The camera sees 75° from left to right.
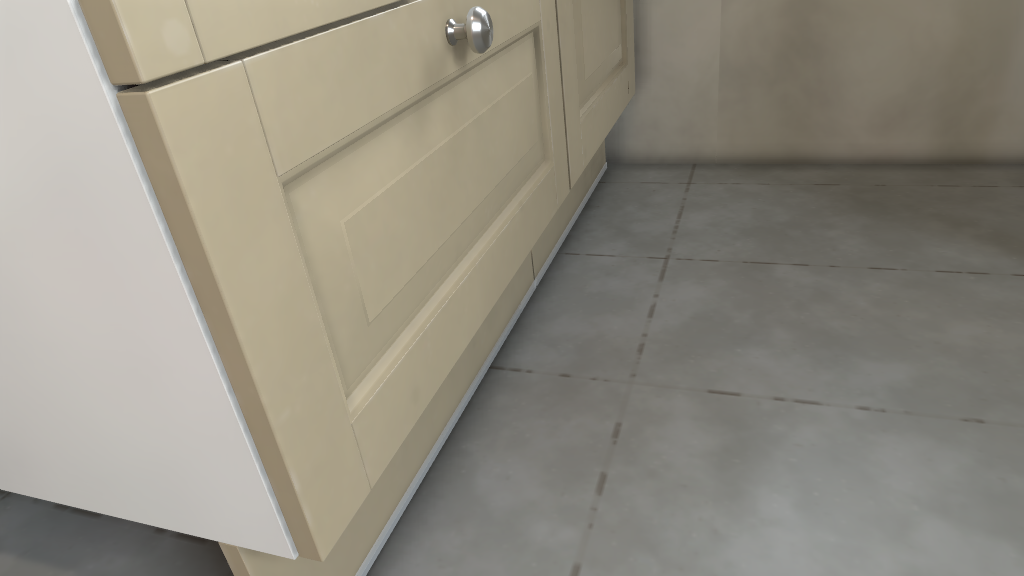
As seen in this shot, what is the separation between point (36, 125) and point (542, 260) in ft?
2.497

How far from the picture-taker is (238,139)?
0.319 metres

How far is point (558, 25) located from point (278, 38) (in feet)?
1.710

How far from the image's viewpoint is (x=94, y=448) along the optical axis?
16.74 inches

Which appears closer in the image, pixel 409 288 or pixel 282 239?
pixel 282 239

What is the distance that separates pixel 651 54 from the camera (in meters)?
1.278

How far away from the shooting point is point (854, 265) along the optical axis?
0.936 metres

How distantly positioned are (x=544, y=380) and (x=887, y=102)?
865mm

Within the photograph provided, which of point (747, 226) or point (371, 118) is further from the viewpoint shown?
point (747, 226)

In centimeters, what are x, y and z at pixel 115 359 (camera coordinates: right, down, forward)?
(-21.8, 3.9, 36.8)

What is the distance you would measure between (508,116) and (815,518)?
1.510 feet

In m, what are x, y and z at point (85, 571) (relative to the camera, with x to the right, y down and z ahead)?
(-0.393, 0.262, 0.618)

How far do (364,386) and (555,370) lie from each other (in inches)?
15.25

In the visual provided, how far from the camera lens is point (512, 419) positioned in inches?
28.93

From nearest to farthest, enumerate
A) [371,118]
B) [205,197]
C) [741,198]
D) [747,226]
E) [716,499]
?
[205,197], [371,118], [716,499], [747,226], [741,198]

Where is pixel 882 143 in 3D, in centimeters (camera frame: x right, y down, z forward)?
(67.8, -26.4, 122.5)

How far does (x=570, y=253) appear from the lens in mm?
1069

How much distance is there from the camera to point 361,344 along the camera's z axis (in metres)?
0.439

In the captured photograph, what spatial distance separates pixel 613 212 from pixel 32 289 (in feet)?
3.109

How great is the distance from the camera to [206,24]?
29.7cm

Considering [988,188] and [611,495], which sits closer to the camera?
[611,495]

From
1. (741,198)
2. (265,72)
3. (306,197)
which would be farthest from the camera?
(741,198)

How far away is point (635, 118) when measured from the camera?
1349mm
